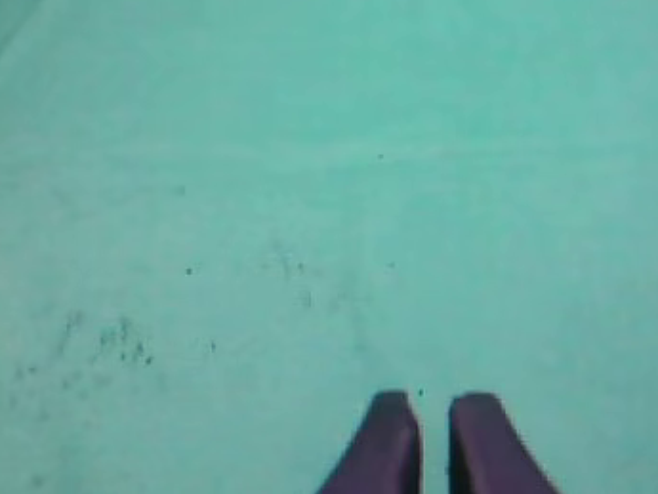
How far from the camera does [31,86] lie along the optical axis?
1.693 feet

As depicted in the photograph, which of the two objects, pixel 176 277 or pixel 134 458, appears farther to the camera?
pixel 176 277

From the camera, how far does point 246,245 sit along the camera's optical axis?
379 millimetres

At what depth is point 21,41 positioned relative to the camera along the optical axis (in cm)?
56.2

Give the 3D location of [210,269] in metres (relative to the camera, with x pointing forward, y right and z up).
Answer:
(0.373, -0.045, -0.009)

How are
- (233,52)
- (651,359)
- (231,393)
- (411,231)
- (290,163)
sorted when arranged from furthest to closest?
(233,52), (290,163), (411,231), (231,393), (651,359)

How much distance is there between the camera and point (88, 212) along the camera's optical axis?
418 millimetres

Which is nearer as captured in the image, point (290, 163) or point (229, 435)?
point (229, 435)

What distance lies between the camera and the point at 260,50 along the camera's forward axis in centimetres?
49.6

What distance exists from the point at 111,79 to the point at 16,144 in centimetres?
6.1

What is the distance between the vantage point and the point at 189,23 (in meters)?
0.536

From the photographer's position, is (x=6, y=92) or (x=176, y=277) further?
(x=6, y=92)

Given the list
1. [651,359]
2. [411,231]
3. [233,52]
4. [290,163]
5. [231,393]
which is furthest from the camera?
[233,52]

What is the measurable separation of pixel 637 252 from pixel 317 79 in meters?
0.198

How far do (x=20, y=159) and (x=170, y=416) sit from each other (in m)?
0.196

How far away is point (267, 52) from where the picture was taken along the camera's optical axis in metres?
0.493

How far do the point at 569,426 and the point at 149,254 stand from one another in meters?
0.186

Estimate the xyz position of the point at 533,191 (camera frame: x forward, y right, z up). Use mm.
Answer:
(364, 81, 22)

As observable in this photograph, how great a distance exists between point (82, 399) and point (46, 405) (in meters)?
0.012

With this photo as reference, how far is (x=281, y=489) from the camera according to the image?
11.45 inches

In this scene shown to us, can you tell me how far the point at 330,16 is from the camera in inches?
20.05

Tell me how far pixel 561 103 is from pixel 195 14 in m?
0.238

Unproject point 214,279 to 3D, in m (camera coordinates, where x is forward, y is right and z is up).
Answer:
(0.369, -0.043, -0.012)
